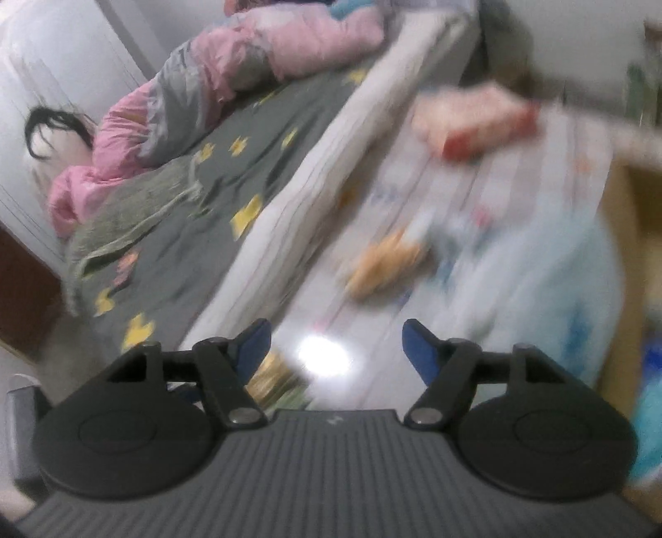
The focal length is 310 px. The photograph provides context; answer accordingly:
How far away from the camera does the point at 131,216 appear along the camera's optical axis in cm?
59.3

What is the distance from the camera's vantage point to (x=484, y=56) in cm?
141.2

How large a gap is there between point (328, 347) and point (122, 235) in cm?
55.4

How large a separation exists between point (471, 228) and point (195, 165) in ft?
2.263

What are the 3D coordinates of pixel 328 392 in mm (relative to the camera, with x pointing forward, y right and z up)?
(306, -6, -147)

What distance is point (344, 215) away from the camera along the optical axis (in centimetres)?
44.3

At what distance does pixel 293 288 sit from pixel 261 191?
6.86 inches

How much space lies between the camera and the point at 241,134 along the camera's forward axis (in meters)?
0.740

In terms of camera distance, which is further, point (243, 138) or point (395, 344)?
point (243, 138)

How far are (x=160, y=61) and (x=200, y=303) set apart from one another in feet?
12.328

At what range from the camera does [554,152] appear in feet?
1.237

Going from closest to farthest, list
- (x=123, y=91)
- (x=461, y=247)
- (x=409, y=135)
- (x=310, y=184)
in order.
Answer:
(x=461, y=247) < (x=310, y=184) < (x=409, y=135) < (x=123, y=91)

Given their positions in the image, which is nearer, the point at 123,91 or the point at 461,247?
the point at 461,247

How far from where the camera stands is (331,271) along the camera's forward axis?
0.397 meters

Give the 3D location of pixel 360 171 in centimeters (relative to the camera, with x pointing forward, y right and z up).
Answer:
(48.6, 4.3, 13.3)

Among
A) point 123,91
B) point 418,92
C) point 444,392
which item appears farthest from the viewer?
point 123,91

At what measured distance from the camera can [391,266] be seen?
0.332m

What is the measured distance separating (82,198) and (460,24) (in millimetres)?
1440

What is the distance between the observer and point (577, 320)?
0.153 m

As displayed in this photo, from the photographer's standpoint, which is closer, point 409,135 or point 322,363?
point 322,363

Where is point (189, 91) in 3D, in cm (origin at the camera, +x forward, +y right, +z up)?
(80.3, -45.8, 51.6)

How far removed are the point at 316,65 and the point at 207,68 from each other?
364 mm

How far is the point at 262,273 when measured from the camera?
0.370 meters
